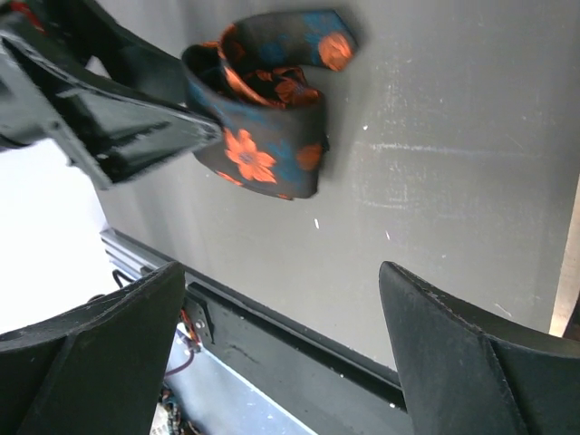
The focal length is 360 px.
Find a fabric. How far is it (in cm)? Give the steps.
Pixel: (246, 81)
Edges: (186, 70), (325, 110)
Span in pixels = √((325 - 186)² + (110 - 70)²) = 145 px
Physical span ≈ 9.3 cm
Distance = focal length · physical span / span in pixels = 360 · 9.3 / 145 = 23.1 cm
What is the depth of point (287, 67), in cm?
22.9
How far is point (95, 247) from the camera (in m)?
0.767
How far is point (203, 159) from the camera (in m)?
0.266
